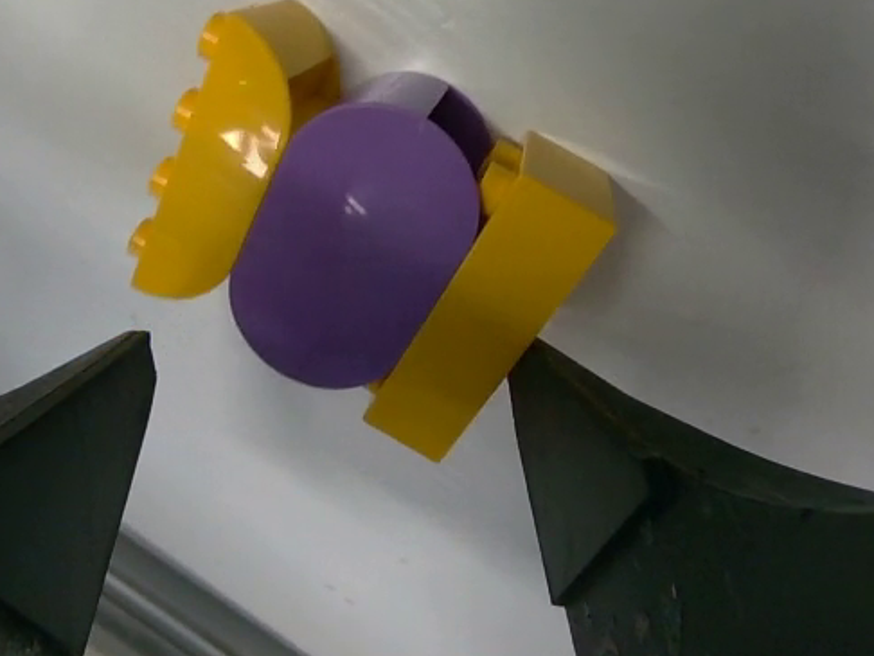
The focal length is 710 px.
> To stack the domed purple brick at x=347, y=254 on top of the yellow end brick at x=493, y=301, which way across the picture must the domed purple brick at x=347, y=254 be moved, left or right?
Right
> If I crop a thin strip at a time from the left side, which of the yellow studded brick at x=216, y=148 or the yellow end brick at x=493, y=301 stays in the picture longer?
The yellow end brick
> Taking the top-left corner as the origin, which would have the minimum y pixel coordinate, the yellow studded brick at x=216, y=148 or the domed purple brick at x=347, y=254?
The yellow studded brick
